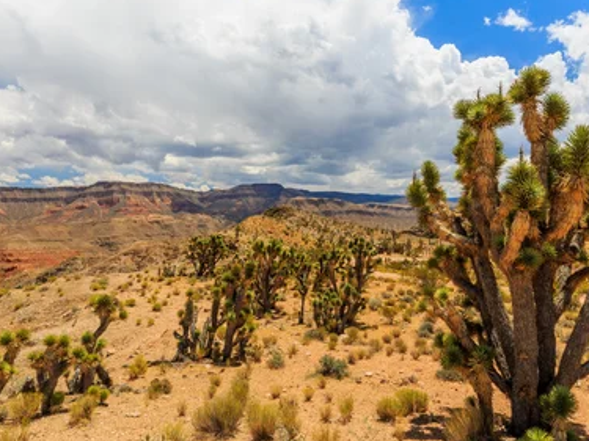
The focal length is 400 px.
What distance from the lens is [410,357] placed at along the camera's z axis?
15.3m

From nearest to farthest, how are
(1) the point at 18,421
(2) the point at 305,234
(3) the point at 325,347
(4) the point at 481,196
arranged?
1. (4) the point at 481,196
2. (1) the point at 18,421
3. (3) the point at 325,347
4. (2) the point at 305,234

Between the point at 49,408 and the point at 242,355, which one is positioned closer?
the point at 49,408

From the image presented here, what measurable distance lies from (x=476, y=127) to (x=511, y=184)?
154cm

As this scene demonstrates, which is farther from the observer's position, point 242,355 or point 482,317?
point 242,355

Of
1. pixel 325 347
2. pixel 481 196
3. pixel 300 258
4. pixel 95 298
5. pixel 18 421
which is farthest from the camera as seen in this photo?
pixel 300 258

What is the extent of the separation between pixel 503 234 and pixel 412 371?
750cm

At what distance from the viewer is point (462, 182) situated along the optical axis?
29.1ft

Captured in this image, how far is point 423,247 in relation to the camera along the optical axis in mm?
70646

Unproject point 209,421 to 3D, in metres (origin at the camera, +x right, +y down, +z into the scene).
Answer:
(-1.73, 4.17, 8.77)

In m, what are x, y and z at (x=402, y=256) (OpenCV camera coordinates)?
(17.21, 5.59, 62.26)

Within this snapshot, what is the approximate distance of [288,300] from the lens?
3016cm

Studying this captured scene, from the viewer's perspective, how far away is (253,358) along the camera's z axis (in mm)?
15615

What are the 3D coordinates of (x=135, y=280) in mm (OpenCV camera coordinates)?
(-13707, 5111, 36215)

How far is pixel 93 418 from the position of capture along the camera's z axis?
10.1 metres

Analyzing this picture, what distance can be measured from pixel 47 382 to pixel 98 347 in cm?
175

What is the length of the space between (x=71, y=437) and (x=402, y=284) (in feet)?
96.5

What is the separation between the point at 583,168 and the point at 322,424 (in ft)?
24.6

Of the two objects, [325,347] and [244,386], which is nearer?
[244,386]

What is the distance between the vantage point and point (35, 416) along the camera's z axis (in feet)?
34.9

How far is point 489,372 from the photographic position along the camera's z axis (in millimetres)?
8229

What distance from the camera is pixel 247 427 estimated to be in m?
9.06

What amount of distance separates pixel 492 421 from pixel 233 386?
617 cm
